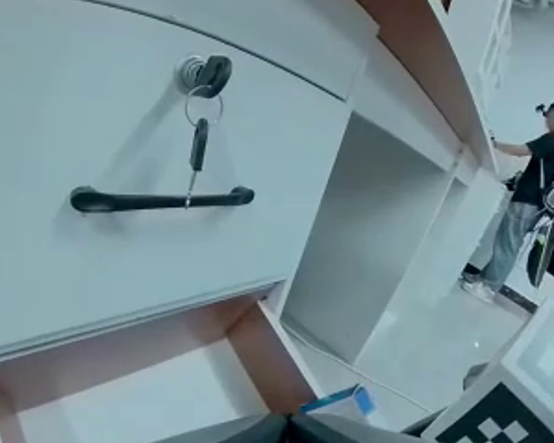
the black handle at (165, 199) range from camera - 164 mm
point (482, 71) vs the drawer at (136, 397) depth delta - 1112 mm
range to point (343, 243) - 872 mm
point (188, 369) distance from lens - 301 mm
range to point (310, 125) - 258 mm
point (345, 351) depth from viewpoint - 878 mm
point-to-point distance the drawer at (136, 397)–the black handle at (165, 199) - 229 mm
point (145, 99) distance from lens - 154 mm
